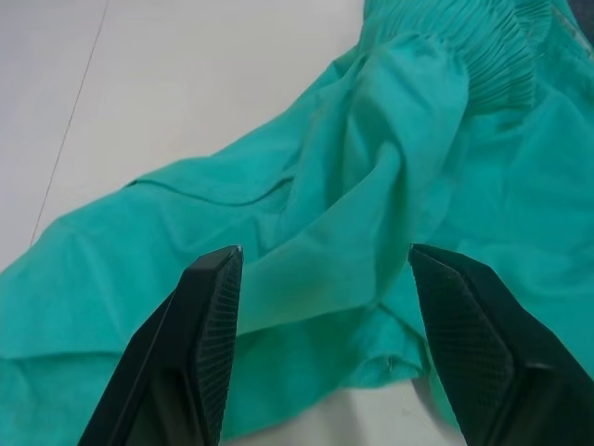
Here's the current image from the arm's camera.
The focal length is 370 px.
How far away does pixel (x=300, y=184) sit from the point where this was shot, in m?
0.177 m

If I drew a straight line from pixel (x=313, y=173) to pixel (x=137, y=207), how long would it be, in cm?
10.1 cm

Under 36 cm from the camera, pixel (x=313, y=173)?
yep

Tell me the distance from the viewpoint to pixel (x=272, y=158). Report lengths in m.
0.215 m

